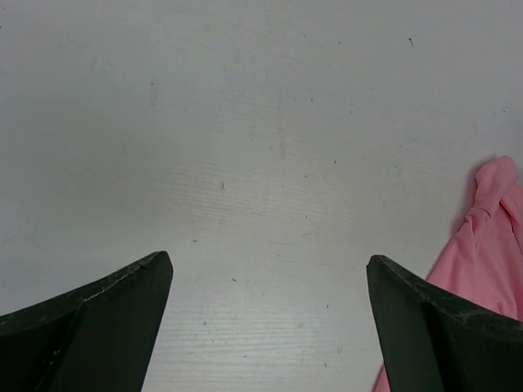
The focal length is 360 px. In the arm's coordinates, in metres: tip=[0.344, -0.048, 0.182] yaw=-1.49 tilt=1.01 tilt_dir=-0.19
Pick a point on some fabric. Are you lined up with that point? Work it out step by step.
Fabric: at (484, 266)
Where the gripper would land if lowered vertically: (199, 254)
Offset right in the image ≈ 0.326 m
Offset up in the image ≈ -0.016 m
Image right, in the arm's axes = (cos(yaw), sin(yaw)) = (cos(-1.49), sin(-1.49)) = (0.081, -0.997)
Image up, in the arm's axes = (-sin(yaw), cos(yaw)) = (0.997, 0.081)
Move = offset right * image right + offset up * image up = 0.326 * (0.081, -0.997) + (-0.016) * (0.997, 0.081) = (0.010, -0.326) m
New position = tip + move = (0.344, -0.048) + (0.010, -0.326) = (0.354, -0.374) m
Length of the move = sqrt(0.010^2 + (-0.326)^2) = 0.326 m
Lined up (within 0.02 m)? 0.326 >= 0.02, so no
